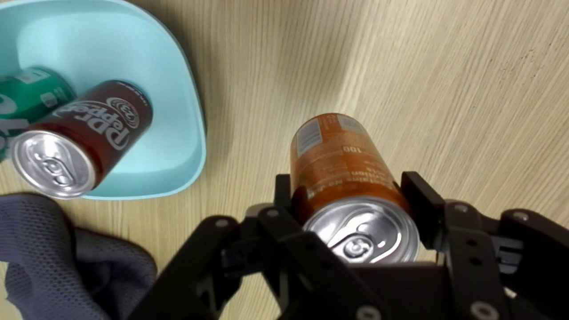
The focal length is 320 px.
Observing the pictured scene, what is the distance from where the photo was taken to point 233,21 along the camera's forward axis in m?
0.272

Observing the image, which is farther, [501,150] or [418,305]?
[501,150]

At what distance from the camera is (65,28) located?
10.88 inches

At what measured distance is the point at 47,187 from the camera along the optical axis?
227 millimetres

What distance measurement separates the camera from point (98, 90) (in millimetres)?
266

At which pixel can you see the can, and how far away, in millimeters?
[342,160], 152 millimeters

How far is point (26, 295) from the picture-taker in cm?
38.9

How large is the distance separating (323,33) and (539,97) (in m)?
0.204

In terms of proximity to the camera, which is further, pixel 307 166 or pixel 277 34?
pixel 277 34

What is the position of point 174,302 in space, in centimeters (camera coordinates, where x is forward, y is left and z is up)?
(8.0, 2.8, -3.6)

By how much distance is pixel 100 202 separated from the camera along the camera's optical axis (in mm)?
375

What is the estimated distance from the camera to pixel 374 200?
0.129 meters

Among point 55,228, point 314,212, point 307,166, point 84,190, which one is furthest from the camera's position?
point 55,228

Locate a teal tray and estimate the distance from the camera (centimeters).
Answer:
(180, 120), 31.5 centimeters

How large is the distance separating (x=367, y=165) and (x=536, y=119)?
252mm

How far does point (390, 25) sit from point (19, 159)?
0.290 m

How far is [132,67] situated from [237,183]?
15.2 centimetres

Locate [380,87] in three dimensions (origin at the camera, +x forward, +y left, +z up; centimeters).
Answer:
(29.5, -8.4, 6.3)

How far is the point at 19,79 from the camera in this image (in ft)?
0.859
